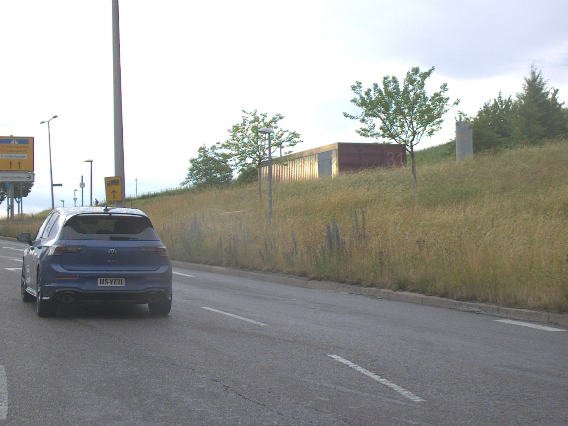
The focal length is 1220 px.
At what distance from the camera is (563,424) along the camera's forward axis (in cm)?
832

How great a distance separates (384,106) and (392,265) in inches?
845

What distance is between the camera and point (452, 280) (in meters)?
20.0

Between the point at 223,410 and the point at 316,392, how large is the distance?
42.1 inches

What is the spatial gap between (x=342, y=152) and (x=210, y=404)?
63.0 metres

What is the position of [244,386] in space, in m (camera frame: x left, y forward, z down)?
(0.32, 9.88, 1.40)

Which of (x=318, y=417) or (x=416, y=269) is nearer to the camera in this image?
(x=318, y=417)

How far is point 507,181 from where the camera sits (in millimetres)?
44910

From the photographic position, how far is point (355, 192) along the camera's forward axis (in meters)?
49.0

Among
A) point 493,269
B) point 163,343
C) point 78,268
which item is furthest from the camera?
point 493,269

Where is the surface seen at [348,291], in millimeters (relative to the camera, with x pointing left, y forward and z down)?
(-1153, 21947, 1415)

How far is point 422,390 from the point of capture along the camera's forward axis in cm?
983

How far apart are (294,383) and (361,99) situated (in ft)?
111

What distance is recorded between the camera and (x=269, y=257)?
27.5 meters

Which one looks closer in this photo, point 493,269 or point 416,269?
point 493,269

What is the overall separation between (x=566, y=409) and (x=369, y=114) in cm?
3499

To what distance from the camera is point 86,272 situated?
14.8m

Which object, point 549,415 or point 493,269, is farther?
point 493,269

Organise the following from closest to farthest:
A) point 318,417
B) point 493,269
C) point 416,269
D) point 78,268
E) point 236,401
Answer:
point 318,417, point 236,401, point 78,268, point 493,269, point 416,269

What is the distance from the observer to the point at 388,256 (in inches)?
897

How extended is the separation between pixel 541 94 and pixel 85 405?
70085mm

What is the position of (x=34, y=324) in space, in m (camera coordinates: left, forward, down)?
(3.05, 14.90, 1.36)

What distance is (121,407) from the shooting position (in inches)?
348
